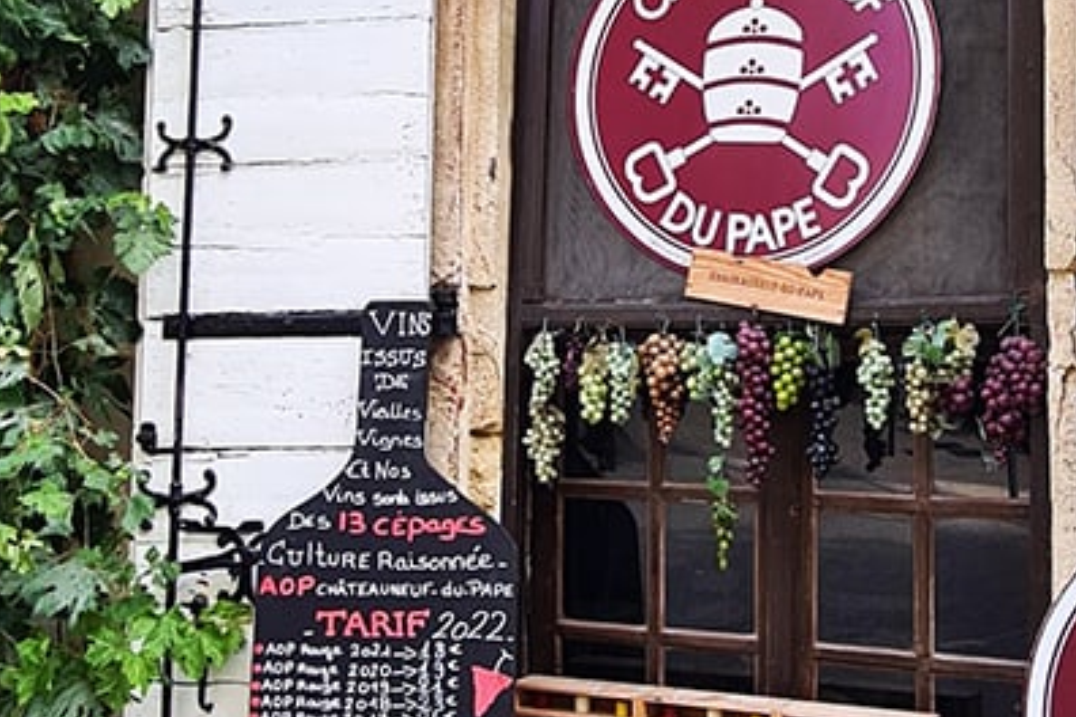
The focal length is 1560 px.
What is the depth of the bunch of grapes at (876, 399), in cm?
271.5
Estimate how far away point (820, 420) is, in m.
2.77
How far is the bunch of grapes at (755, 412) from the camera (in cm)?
278.5
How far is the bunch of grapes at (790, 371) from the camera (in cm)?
277.0
